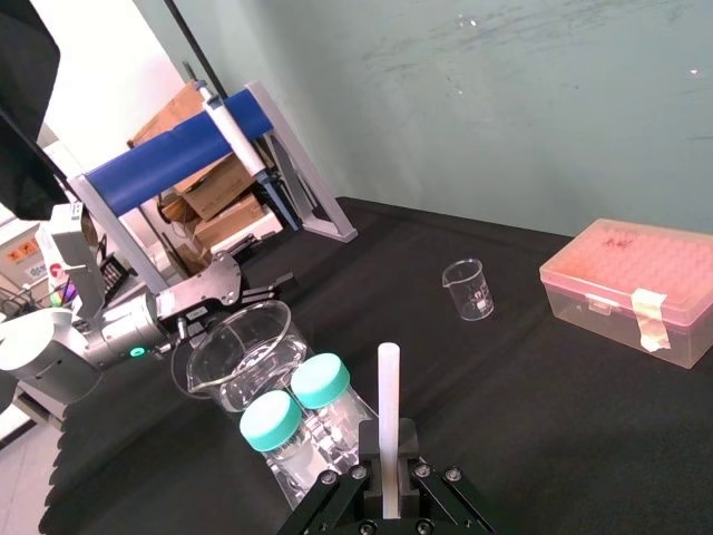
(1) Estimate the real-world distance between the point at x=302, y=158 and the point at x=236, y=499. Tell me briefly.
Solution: Straight line: 47.4 cm.
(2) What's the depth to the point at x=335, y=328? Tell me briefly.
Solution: That's 52.8 cm.
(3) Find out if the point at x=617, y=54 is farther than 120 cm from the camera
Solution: No.
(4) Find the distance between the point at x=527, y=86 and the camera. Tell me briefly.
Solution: Roughly 73.2 cm from the viewpoint.
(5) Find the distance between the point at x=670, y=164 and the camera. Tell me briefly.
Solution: I'd say 62.7 cm.
